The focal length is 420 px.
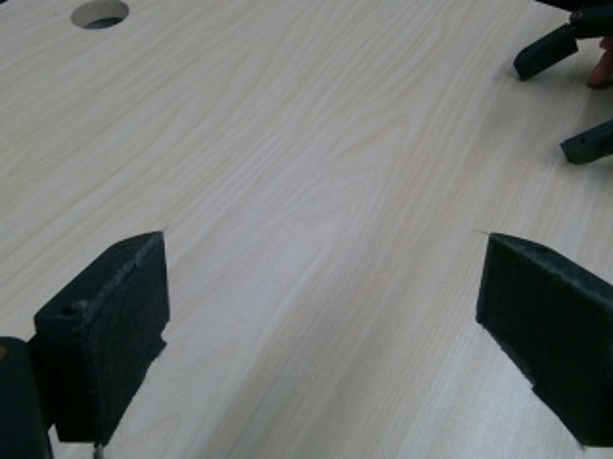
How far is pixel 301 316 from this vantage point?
21.4 cm

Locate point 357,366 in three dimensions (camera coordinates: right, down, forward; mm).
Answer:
(24, 66, 203)

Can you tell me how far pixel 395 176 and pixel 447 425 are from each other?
0.479ft

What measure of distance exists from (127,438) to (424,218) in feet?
0.635

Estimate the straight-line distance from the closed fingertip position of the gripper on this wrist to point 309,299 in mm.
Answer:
110

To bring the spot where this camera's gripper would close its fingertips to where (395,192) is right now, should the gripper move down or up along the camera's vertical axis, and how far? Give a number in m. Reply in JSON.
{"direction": "up", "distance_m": 0.031}

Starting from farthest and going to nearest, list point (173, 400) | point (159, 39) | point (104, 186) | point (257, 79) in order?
point (159, 39) > point (257, 79) > point (104, 186) > point (173, 400)

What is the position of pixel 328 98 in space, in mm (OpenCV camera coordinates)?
(16, -97, 308)

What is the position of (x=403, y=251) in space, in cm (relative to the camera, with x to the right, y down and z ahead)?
(5.5, 1.2, 23.9)

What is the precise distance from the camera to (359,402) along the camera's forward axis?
19.3cm

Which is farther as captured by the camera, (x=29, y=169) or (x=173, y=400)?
(x=29, y=169)

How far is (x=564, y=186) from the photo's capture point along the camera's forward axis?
0.897 feet

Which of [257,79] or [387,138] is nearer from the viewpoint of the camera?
[387,138]

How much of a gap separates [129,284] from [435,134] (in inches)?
10.24

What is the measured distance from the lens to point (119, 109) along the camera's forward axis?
290mm

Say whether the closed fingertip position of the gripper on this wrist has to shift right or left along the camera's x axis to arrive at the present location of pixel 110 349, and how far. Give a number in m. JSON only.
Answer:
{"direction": "left", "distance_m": 0.038}

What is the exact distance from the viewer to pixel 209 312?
212mm

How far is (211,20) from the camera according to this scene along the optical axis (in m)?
0.355

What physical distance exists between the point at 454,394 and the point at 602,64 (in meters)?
0.286

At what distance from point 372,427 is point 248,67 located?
26.5cm

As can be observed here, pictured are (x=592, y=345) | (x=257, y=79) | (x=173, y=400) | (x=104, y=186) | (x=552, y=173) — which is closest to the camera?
(x=592, y=345)

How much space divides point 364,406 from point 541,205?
0.552ft

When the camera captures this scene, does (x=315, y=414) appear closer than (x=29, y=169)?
Yes

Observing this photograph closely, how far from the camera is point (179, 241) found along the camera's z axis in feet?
0.767

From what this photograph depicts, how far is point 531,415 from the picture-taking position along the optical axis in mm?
195

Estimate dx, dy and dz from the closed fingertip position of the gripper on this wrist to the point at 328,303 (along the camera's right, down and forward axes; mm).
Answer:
(7, 31, 105)

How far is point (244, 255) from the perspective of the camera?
0.760 ft
